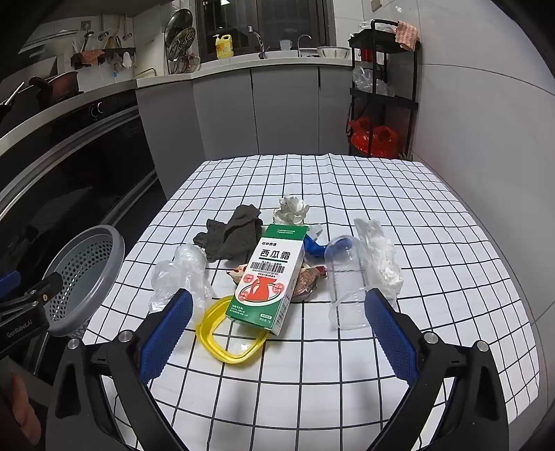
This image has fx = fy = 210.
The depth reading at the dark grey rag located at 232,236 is 275 mm.
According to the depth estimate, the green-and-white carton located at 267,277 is 205 mm from the camera.
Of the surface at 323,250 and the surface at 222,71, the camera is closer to the surface at 323,250.
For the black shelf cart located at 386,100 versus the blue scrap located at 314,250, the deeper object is the black shelf cart.
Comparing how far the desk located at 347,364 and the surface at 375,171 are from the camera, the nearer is the desk located at 347,364.
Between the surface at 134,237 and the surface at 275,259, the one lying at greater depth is the surface at 134,237.
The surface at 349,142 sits 1040 mm from the camera.
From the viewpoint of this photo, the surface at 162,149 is 791 mm away.
